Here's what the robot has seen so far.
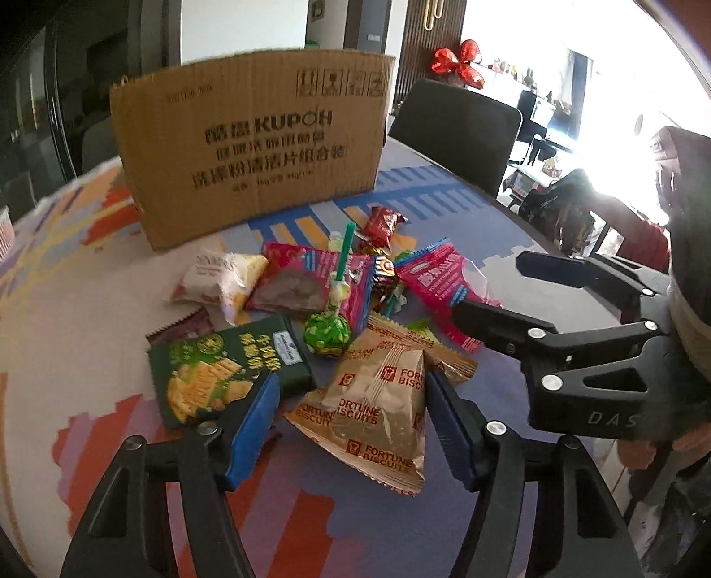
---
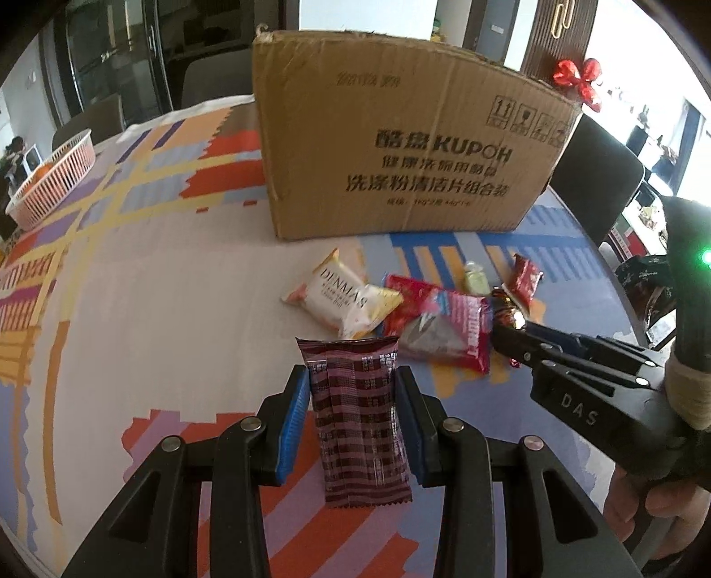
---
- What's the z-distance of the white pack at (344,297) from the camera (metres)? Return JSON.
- {"result_m": 0.159}
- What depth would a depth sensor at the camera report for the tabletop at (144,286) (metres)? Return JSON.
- {"result_m": 0.181}
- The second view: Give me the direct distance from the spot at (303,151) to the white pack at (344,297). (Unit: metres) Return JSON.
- {"result_m": 0.090}
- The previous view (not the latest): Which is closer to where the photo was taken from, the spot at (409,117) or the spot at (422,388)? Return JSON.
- {"result": "spot at (422,388)"}
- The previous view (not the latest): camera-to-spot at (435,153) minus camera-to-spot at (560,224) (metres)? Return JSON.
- {"result_m": 0.289}
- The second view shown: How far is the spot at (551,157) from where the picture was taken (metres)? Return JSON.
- {"result_m": 0.163}
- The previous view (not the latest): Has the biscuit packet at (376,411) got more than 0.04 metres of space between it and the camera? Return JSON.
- {"result": true}
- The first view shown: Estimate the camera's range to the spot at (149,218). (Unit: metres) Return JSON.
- {"result_m": 0.170}
